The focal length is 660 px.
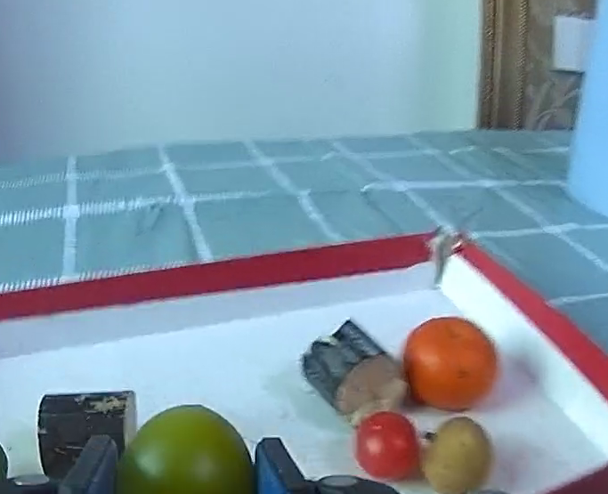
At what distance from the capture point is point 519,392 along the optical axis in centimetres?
30.3

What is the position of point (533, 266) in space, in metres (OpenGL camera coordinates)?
(0.158, -0.011, -0.435)

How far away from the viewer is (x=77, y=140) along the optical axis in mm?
1163

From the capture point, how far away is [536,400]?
0.30 metres

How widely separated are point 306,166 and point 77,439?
433 mm

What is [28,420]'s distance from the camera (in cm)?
26.2

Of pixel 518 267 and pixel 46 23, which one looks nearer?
pixel 518 267

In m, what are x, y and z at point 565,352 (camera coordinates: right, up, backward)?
(0.126, -0.048, -0.297)

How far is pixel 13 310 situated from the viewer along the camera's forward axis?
0.997 ft

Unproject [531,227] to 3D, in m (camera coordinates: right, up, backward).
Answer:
(0.181, 0.017, -0.504)

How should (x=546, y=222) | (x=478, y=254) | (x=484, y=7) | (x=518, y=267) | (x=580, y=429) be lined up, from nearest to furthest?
(x=580, y=429) → (x=478, y=254) → (x=518, y=267) → (x=546, y=222) → (x=484, y=7)

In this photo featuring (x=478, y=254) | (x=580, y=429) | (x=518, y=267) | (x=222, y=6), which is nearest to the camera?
(x=580, y=429)

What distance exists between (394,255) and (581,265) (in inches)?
6.32

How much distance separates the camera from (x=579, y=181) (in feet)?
1.87

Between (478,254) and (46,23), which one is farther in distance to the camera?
(46,23)

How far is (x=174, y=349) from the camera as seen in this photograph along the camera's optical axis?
321 millimetres

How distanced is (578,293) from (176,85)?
2.932 feet

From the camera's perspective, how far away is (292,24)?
110.9 cm

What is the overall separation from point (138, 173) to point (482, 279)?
0.34 metres

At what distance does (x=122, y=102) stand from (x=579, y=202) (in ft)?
2.76

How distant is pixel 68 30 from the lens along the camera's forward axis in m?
1.09

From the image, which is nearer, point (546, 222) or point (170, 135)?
point (546, 222)

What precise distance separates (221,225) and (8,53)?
0.84 metres
